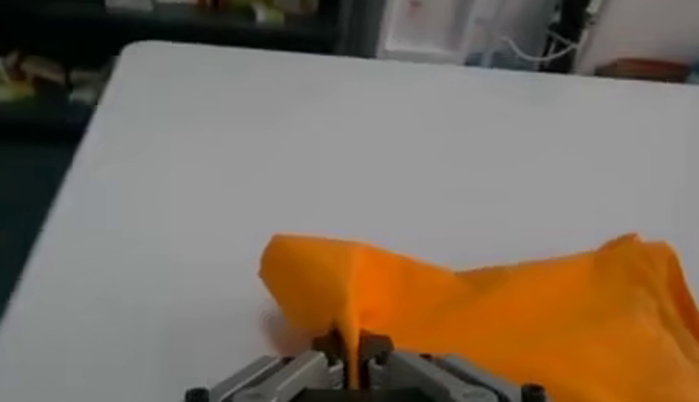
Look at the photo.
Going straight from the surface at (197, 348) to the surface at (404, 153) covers 253 mm.
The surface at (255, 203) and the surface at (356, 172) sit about 91 mm from each other.
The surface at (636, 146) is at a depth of 522 mm.
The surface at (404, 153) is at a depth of 444 mm.
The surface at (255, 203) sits 360 mm from the camera.
